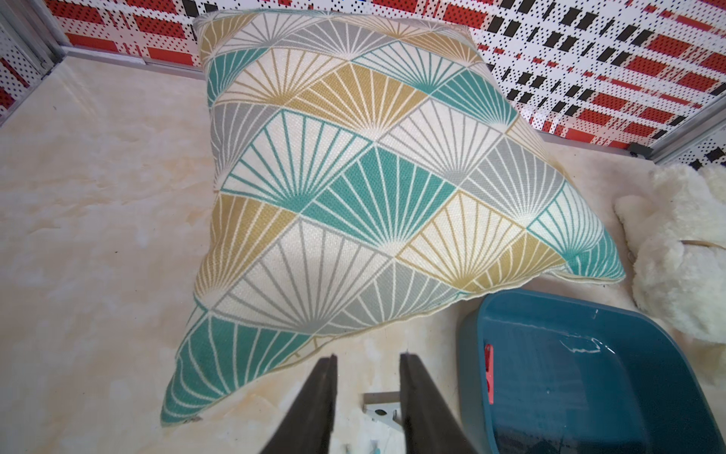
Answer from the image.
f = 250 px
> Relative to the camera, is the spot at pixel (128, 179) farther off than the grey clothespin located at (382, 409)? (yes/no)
Yes
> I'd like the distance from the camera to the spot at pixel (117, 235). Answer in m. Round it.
Approximately 0.28 metres
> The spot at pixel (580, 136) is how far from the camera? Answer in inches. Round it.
Approximately 24 inches
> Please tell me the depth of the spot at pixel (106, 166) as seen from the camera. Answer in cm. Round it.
Approximately 32 centimetres
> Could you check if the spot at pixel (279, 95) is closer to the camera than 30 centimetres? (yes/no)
Yes
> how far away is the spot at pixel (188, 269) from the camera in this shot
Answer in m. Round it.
Approximately 0.28 metres
